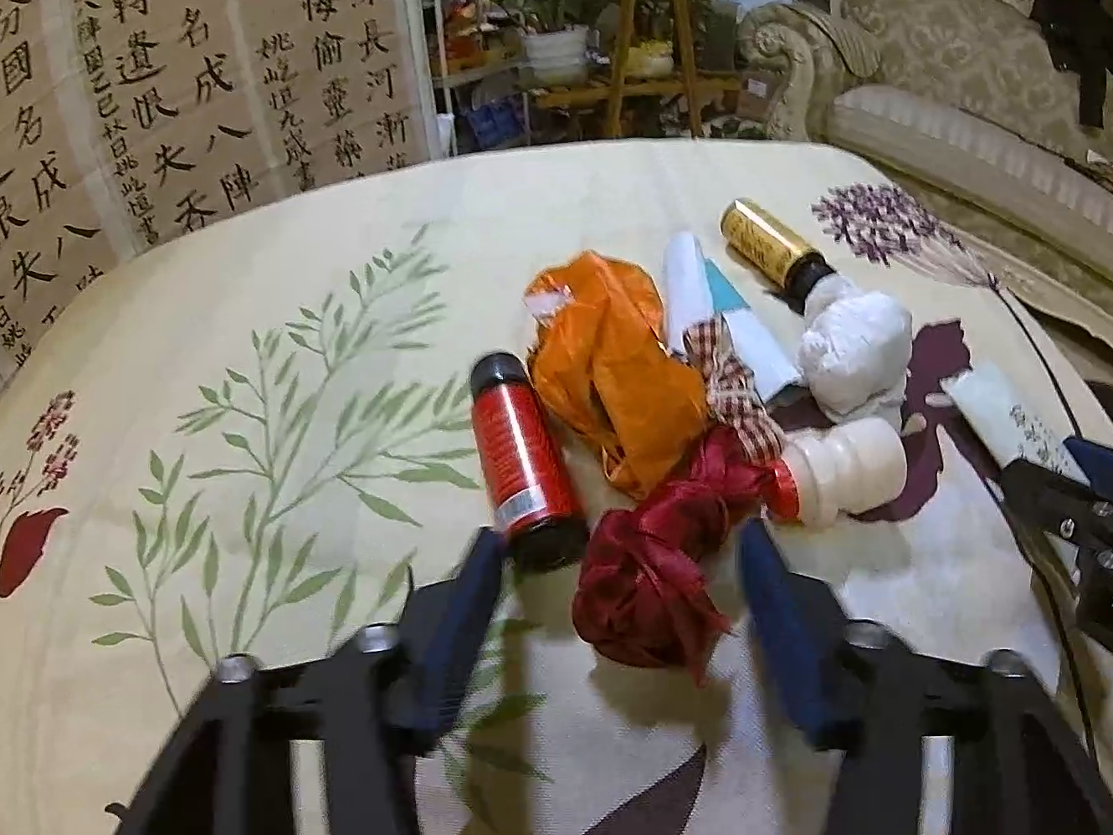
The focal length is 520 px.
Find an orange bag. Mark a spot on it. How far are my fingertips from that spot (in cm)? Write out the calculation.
Where the fingertips would meet: pixel (619, 543), depth ~ 13.1 cm
Orange bag: pixel (602, 371), depth ~ 13.3 cm
Ahead = object depth - fingertip depth = 13.3 - 13.1 = 0.2 cm
Right of the fingertips ~ -0.4 cm
Down from the fingertips ~ -4.5 cm
Distance = sqrt(ahead**2 + right**2 + down**2) = sqrt(0.2**2 + (-0.4)**2 + (-4.5)**2) = 4.5 cm
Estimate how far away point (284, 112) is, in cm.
60.9
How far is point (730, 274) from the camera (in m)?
0.227
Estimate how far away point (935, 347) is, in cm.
19.3
